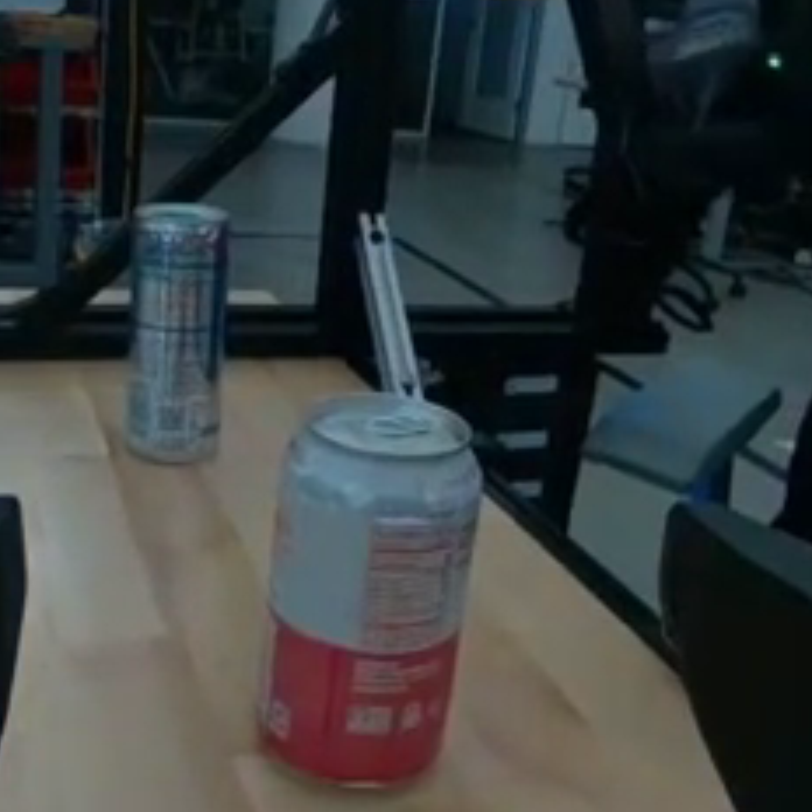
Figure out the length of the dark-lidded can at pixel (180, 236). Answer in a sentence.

The actual length of the dark-lidded can at pixel (180, 236) is close to 140 millimetres.

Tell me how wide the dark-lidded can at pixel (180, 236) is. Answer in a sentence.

To grasp the dark-lidded can at pixel (180, 236), the gripper must open about 47 millimetres.

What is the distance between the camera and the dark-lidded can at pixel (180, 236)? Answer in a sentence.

Along the camera's viewing axis, the dark-lidded can at pixel (180, 236) is 601 millimetres out.

